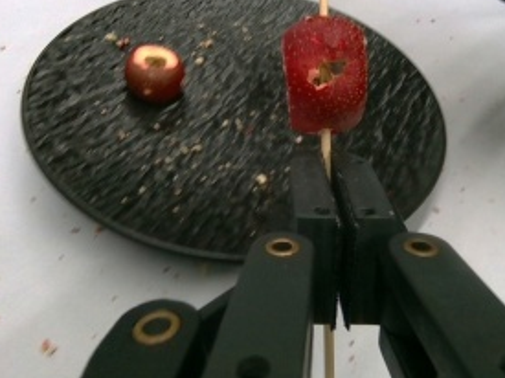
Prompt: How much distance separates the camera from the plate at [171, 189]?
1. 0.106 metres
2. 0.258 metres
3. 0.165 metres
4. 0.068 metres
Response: 3.

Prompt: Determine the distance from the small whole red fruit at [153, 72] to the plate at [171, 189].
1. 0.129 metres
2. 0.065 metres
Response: 2.

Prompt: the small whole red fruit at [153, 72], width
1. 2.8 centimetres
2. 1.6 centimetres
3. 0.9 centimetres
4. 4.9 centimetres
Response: 1.

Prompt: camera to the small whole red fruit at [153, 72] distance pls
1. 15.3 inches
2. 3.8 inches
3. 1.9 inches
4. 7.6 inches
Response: 4.

